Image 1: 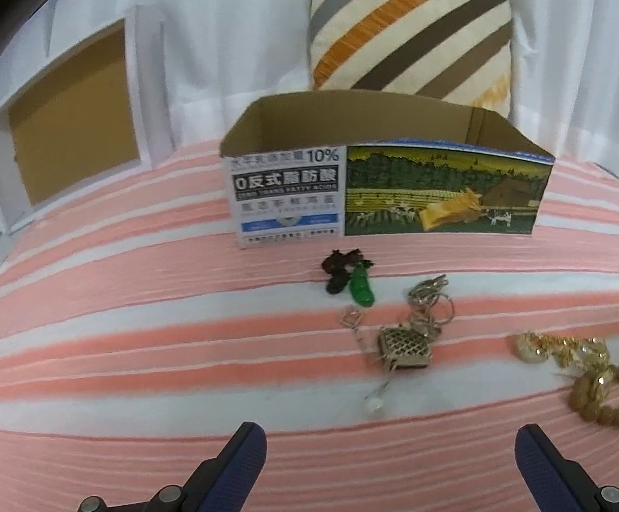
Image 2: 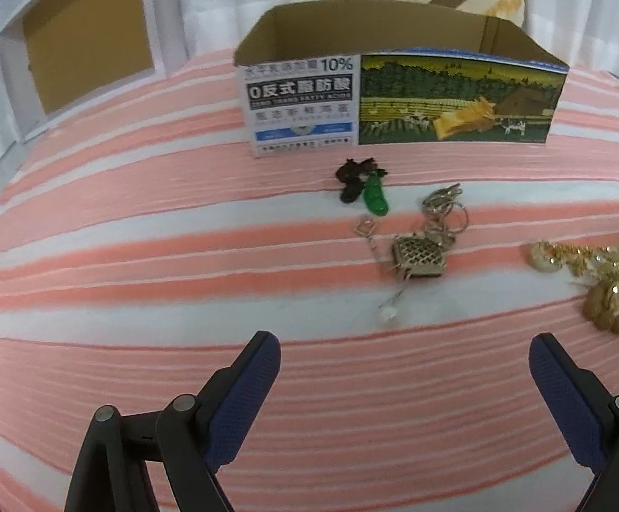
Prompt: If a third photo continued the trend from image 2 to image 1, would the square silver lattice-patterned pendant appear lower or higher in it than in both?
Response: lower

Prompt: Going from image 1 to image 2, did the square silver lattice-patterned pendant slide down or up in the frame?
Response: up

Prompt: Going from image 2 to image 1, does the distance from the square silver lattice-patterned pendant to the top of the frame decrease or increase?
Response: increase

